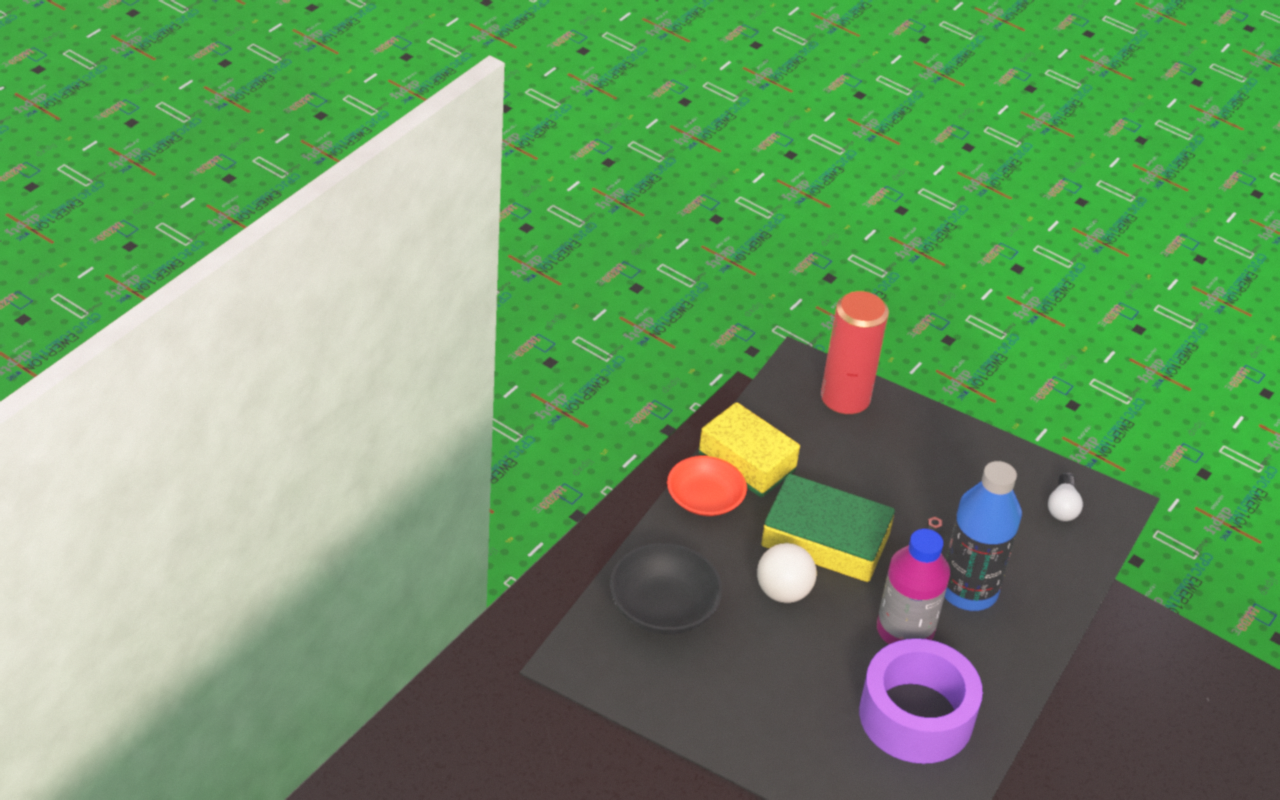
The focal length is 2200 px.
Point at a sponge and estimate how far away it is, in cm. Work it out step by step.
Pixel: (750, 448)
Edges: (710, 422), (786, 475)
Size in pixels = sqrt((786 - 710)**2 + (475 - 422)**2) = 93 px
Physical size ~ 9.5 cm
Depth = focal length * physical size / size in pixels = 2200 * 9.5 / 93 = 224.7 cm
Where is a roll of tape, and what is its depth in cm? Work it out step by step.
Pixel: (928, 672)
Edges: (905, 760), (935, 642)
Size in pixels = sqrt((935 - 905)**2 + (760 - 642)**2) = 122 px
Physical size ~ 11.5 cm
Depth = focal length * physical size / size in pixels = 2200 * 11.5 / 122 = 207.4 cm
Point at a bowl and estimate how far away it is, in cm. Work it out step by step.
Pixel: (707, 485)
Edges: (668, 486), (746, 486)
Size in pixels = 746 - 668 = 78 px
Physical size ~ 7.9 cm
Depth = focal length * physical size / size in pixels = 2200 * 7.9 / 78 = 222.8 cm
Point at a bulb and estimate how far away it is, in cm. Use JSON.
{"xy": [1065, 499], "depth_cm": 221.1}
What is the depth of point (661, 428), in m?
3.35
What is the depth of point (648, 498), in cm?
221.9
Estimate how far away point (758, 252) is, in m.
3.66
